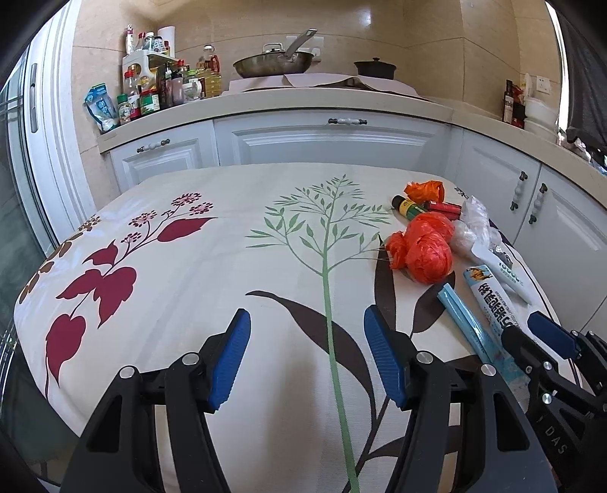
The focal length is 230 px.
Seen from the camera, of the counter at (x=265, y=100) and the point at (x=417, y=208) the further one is the counter at (x=265, y=100).
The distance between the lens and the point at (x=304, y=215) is 29 centimetres.
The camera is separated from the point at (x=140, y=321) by 16 centimetres.
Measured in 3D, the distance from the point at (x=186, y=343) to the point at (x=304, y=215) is 20 centimetres.
